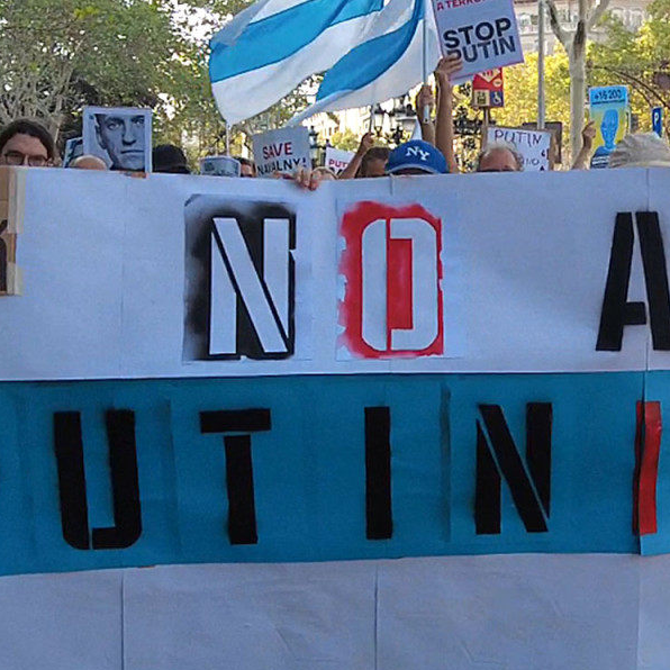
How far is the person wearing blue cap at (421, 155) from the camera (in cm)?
420.3
